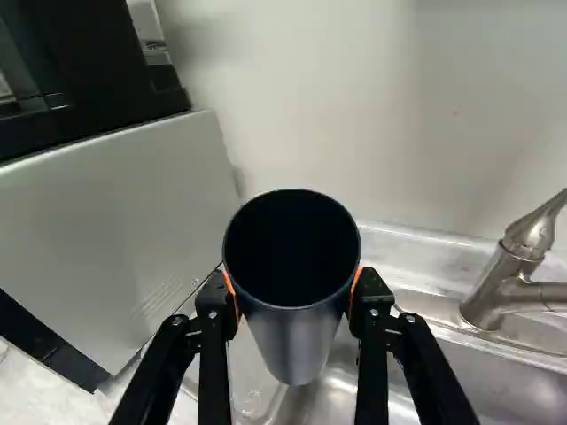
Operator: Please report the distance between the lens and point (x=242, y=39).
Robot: 14.3in.
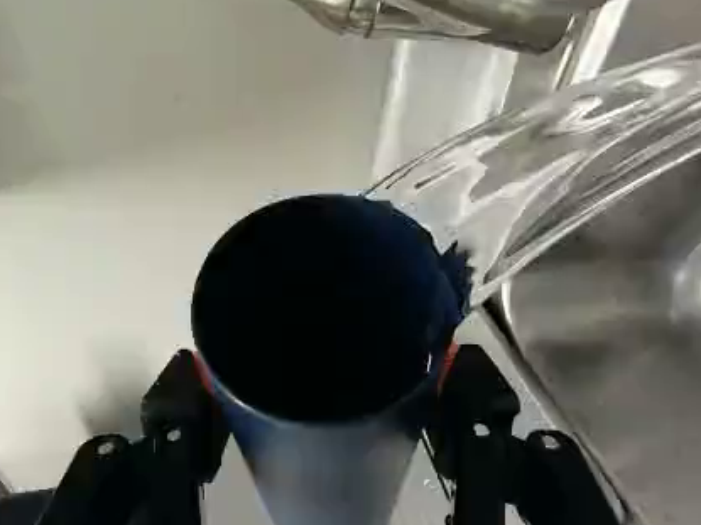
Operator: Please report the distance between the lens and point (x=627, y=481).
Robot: 12.0in.
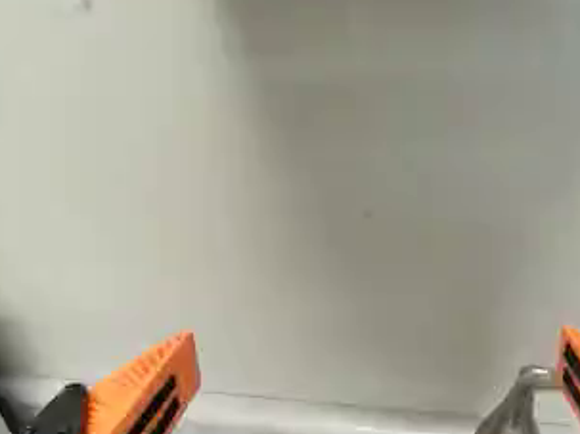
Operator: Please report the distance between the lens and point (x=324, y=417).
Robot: 17.2in.
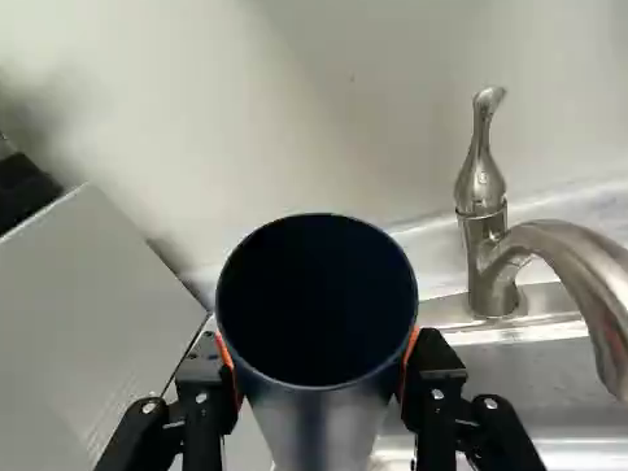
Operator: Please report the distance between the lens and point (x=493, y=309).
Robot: 14.3in.
